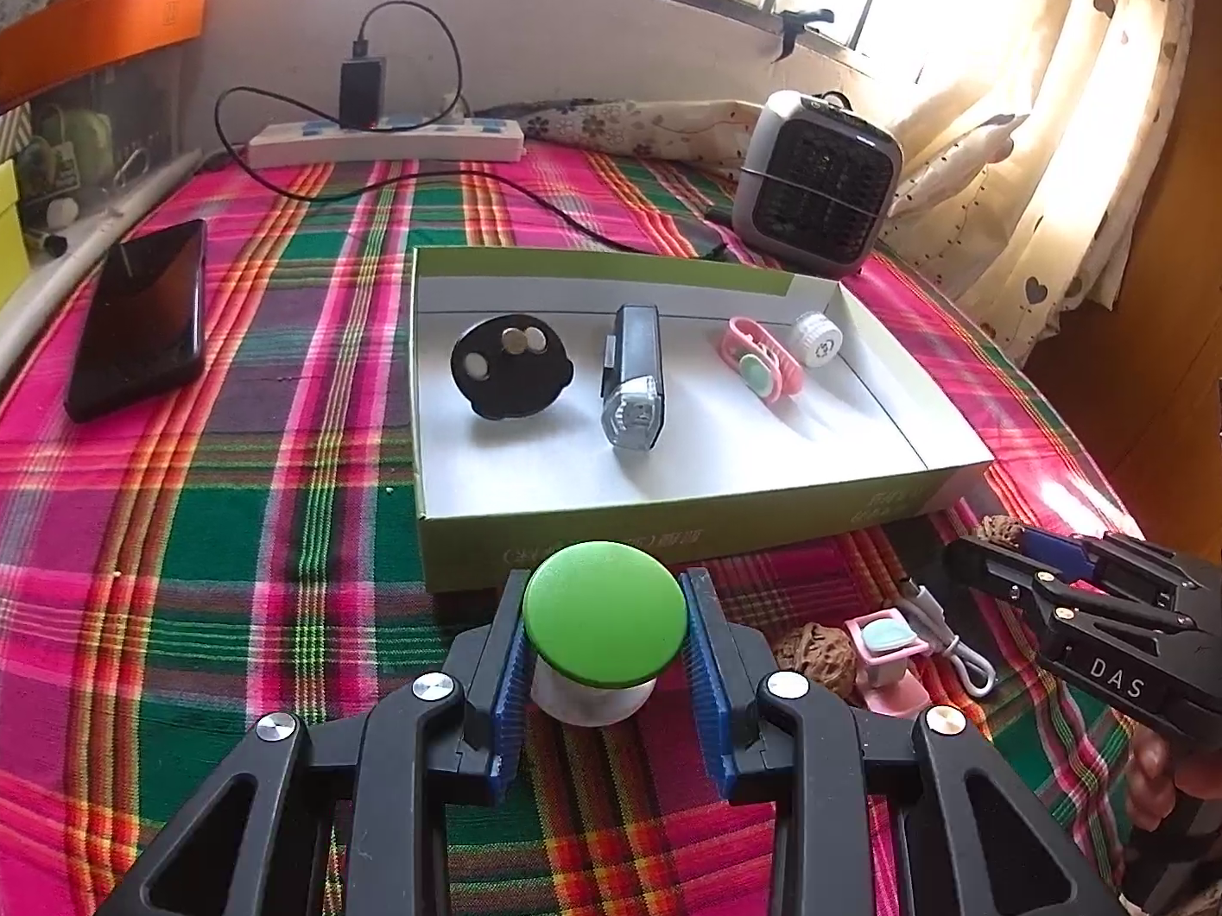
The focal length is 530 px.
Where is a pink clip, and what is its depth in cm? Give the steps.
Location: (748, 338)
Endpoints: (728, 325), (792, 395)
Size in pixels = sqrt((792 - 728)^2 + (395 - 325)^2) = 95 px
Physical size: about 4.6 cm
Depth = focal length * physical size / size in pixels = 530 * 4.6 / 95 = 25.7 cm
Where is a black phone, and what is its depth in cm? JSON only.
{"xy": [158, 346], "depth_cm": 17.0}
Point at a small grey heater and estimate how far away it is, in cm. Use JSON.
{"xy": [815, 186], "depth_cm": 33.8}
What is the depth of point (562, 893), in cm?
9.4
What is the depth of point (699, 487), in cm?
19.4
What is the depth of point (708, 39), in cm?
47.2
